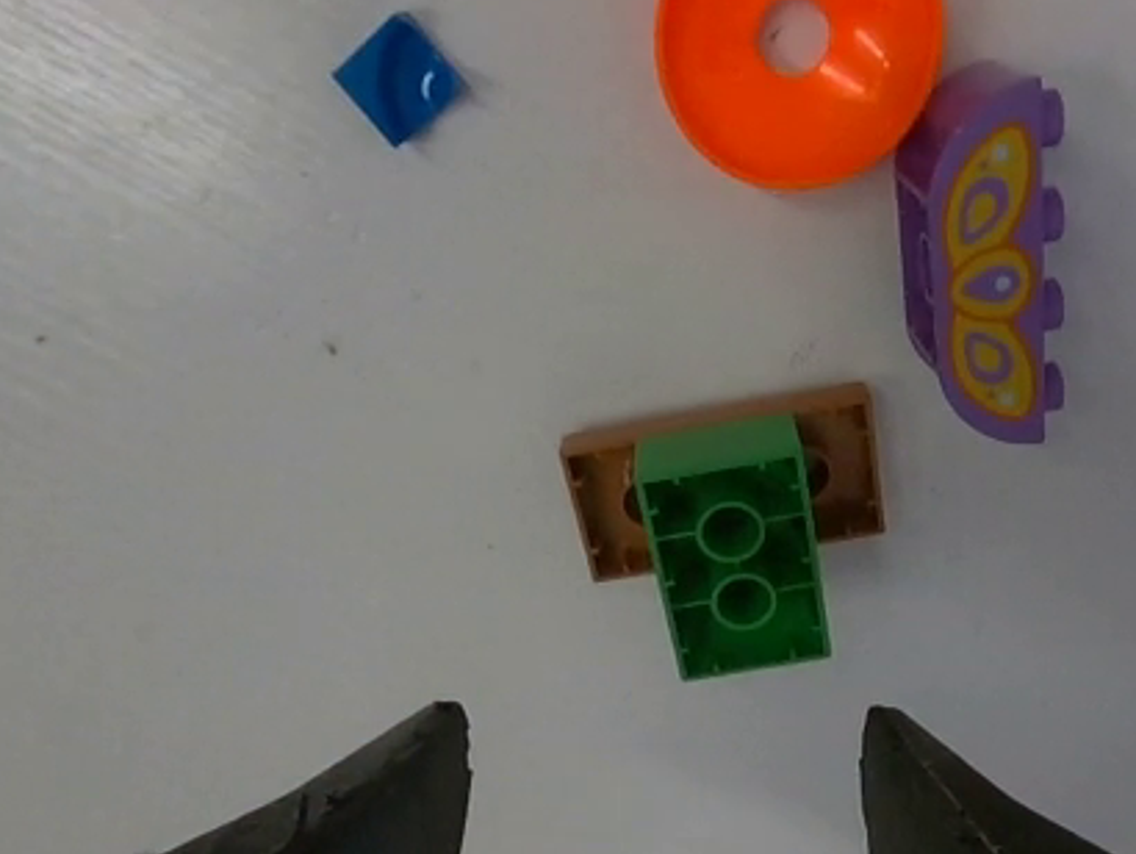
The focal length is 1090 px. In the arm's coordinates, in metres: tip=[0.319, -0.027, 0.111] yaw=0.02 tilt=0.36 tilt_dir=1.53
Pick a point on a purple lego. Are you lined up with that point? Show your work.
Purple lego: pixel (982, 217)
Going straight down, the gripper lands at: (665, 510)
Gap right in the image ≈ 0.054 m
Gap up in the image ≈ 0.055 m
Image right, in the arm's axes = (cos(yaw), sin(yaw)) = (cos(0.02), sin(0.02)) = (1.000, 0.020)
Image up, in the arm's axes = (-sin(yaw), cos(yaw)) = (-0.020, 1.000)
Move = gap right * image right + gap up * image up = 0.054 * (1.000, 0.020) + 0.055 * (-0.020, 1.000) = (0.053, 0.056) m
Target = tip + move = (0.319, -0.027) + (0.053, 0.056) = (0.372, 0.029) m
Distance to move = sqrt(0.053^2 + 0.056^2) = 0.077 m
Lined up (within 0.02 m)? 0.077 >= 0.02, so no
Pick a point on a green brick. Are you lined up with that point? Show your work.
Green brick: pixel (721, 489)
Going straight down, the gripper lands at: (665, 510)
Gap right in the image ≈ 0.011 m
Gap up in the image ≈ 0.004 m
Image right, in the arm's axes = (cos(yaw), sin(yaw)) = (cos(0.02), sin(0.02)) = (1.000, 0.020)
Image up, in the arm's axes = (-sin(yaw), cos(yaw)) = (-0.020, 1.000)
Move = gap right * image right + gap up * image up = 0.011 * (1.000, 0.020) + 0.004 * (-0.020, 1.000) = (0.011, 0.004) m
Target = tip + move = (0.319, -0.027) + (0.011, 0.004) = (0.330, -0.023) m
Distance to move = sqrt(0.011^2 + 0.004^2) = 0.012 m
Lined up (within 0.02 m)? 0.012 < 0.02, so yes
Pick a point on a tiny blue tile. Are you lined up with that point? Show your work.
Tiny blue tile: pixel (403, 84)
Going straight down, the gripper lands at: (665, 510)
Gap right in the image ≈ -0.046 m
Gap up in the image ≈ 0.074 m
Image right, in the arm's axes = (cos(yaw), sin(yaw)) = (cos(0.02), sin(0.02)) = (1.000, 0.020)
Image up, in the arm's axes = (-sin(yaw), cos(yaw)) = (-0.020, 1.000)
Move = gap right * image right + gap up * image up = -0.046 * (1.000, 0.020) + 0.074 * (-0.020, 1.000) = (-0.047, 0.073) m
Target = tip + move = (0.319, -0.027) + (-0.047, 0.073) = (0.272, 0.046) m
Distance to move = sqrt((-0.047)^2 + 0.073^2) = 0.087 m
Lined up (within 0.02 m)? 0.087 >= 0.02, so no
